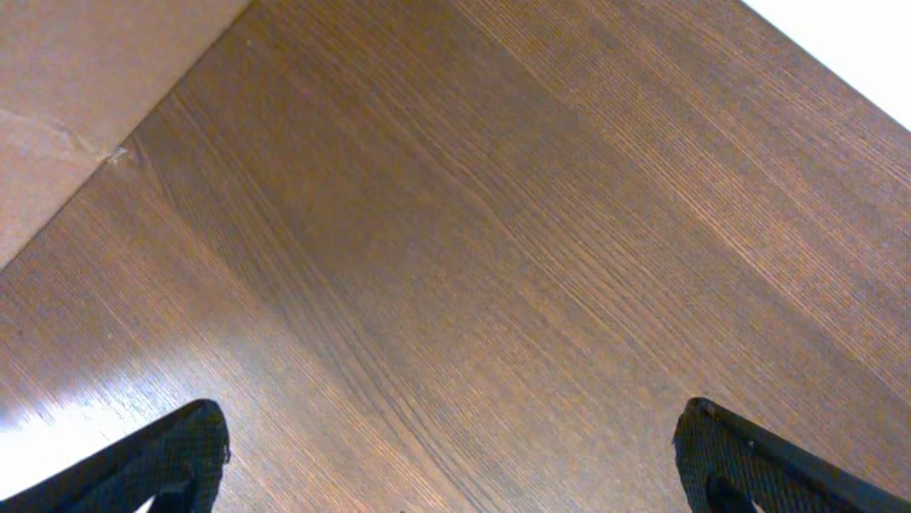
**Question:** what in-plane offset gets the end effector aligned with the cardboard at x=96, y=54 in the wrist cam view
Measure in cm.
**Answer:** Left by 26.1 cm; up by 5.8 cm

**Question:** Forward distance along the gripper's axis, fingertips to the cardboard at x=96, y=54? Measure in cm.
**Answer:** 29.0 cm

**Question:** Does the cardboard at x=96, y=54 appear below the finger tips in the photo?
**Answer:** No

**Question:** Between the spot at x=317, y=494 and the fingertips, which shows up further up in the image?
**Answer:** The fingertips

